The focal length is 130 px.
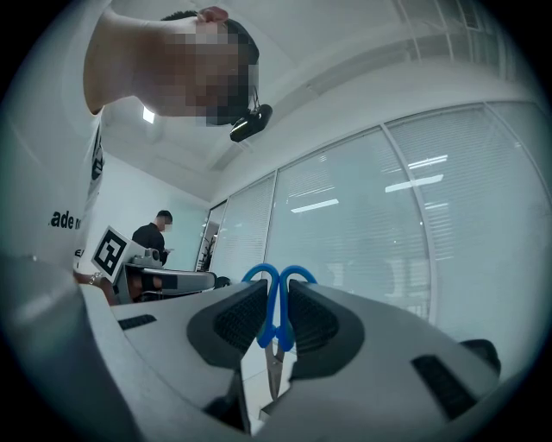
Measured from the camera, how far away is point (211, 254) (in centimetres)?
236.6

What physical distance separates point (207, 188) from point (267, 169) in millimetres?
1893

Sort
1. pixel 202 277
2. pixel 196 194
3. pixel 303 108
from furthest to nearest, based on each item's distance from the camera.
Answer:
pixel 196 194, pixel 303 108, pixel 202 277

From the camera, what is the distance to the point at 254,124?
23.4 centimetres

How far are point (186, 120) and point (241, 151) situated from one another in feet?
3.98

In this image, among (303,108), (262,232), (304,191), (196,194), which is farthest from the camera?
(196,194)

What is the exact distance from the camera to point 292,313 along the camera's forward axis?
3.56 inches

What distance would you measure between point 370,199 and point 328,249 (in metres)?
0.38

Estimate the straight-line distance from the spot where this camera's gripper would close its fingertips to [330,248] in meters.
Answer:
0.71

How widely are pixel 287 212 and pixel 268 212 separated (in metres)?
0.21

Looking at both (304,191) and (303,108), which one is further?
(303,108)

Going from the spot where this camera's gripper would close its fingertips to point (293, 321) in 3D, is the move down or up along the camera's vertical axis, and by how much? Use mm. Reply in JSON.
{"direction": "down", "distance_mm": 28}

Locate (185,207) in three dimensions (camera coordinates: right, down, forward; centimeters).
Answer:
(-177.6, -22.9, 222.7)

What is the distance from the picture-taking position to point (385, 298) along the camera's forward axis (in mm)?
450

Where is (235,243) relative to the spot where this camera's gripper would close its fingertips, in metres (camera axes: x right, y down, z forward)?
(-0.463, 0.212, 1.314)

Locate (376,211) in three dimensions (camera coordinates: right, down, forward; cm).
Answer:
(53.7, -4.1, 60.7)

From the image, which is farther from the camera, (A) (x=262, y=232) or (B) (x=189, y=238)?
(B) (x=189, y=238)

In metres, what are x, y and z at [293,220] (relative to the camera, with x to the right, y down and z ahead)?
(0.128, 0.009, 0.986)

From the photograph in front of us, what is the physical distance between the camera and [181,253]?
2.05 metres

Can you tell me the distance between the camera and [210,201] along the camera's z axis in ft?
8.80

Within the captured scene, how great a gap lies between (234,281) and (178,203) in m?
1.97

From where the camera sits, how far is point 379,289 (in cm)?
48.1

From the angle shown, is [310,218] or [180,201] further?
[180,201]

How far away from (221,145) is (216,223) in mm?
1454

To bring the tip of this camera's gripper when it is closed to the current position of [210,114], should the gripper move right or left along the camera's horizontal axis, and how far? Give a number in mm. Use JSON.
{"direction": "left", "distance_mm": 127}

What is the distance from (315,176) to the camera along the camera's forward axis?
3.229 ft

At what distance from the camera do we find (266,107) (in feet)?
0.83
